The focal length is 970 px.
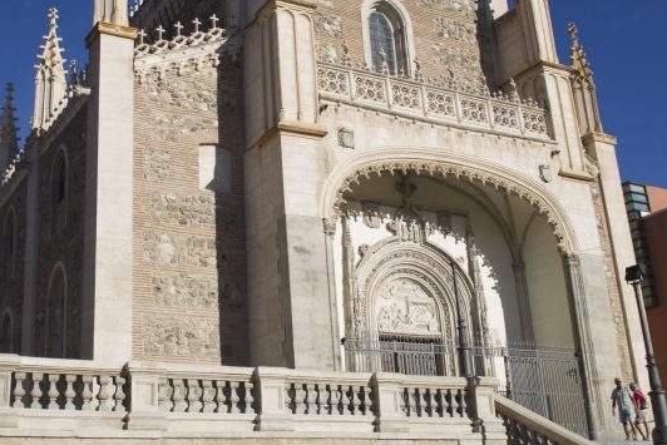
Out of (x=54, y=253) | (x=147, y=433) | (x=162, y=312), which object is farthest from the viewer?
(x=54, y=253)

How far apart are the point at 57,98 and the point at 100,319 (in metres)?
9.45

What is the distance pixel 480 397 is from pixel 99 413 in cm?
630

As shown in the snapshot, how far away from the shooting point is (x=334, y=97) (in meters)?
20.1

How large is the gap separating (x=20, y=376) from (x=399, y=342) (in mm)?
10585

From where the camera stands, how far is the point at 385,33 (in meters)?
24.2

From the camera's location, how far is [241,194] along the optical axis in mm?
19840

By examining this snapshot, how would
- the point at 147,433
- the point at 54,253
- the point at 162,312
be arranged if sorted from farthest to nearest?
the point at 54,253 > the point at 162,312 > the point at 147,433

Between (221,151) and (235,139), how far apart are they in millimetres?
428

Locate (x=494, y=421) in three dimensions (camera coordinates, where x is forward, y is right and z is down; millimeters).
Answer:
(15359, 2456, 3047)

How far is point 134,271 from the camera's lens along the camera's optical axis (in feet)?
58.4

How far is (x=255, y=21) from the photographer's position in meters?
20.6

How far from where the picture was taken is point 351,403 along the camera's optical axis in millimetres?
14395

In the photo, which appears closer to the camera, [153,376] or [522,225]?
[153,376]

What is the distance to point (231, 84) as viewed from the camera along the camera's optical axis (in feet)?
67.4

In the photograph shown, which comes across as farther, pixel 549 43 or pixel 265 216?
pixel 549 43

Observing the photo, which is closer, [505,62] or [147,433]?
[147,433]

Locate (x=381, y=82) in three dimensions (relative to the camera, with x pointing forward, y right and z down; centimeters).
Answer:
(2117, 105, -307)

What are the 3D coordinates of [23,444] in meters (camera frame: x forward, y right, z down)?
(10.94, -3.51, 2.51)

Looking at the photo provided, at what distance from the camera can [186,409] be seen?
12474mm

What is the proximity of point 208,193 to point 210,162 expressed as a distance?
0.73 m

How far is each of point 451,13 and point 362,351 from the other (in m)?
10.6

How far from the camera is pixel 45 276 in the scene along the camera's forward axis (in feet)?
71.7
